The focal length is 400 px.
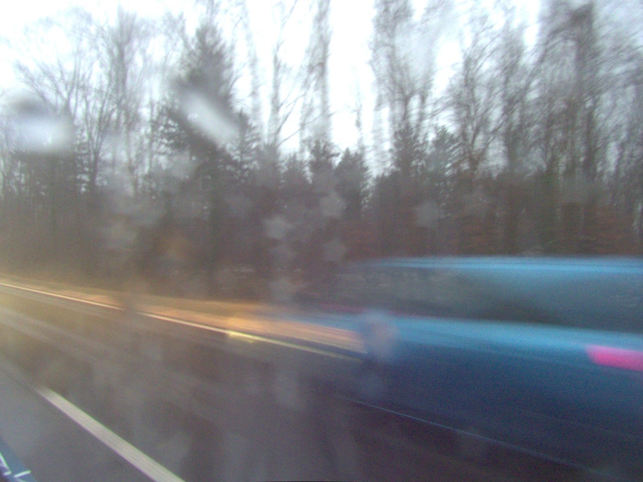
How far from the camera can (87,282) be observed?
28450 mm

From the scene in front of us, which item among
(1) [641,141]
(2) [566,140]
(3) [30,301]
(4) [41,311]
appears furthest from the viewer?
(1) [641,141]

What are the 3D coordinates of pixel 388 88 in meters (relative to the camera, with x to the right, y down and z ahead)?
(0.27, -0.59, 1.60)

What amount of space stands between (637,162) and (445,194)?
2143 cm

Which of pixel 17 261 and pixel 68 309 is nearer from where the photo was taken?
pixel 68 309

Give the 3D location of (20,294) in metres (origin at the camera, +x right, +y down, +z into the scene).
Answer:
(-10.78, 1.86, 13.99)

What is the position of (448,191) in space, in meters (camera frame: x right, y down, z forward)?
(4.40, -1.67, 14.04)

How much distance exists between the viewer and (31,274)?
1227 inches

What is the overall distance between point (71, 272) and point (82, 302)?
86.5ft

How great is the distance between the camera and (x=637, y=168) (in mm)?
27580

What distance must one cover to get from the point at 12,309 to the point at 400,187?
16.0 meters

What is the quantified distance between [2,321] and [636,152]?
3466 cm

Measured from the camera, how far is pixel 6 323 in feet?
26.8

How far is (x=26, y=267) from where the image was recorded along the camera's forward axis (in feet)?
116

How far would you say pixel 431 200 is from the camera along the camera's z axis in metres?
15.4

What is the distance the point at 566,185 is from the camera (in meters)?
13.4

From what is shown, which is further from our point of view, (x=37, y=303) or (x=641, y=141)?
(x=641, y=141)

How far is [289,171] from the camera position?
1855 centimetres

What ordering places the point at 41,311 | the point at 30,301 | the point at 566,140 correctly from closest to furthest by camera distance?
the point at 41,311 < the point at 30,301 < the point at 566,140

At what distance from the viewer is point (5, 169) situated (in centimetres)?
5993

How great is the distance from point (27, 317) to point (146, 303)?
139 inches

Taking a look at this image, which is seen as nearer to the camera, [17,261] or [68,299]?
[68,299]

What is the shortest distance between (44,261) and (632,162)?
50.0 metres
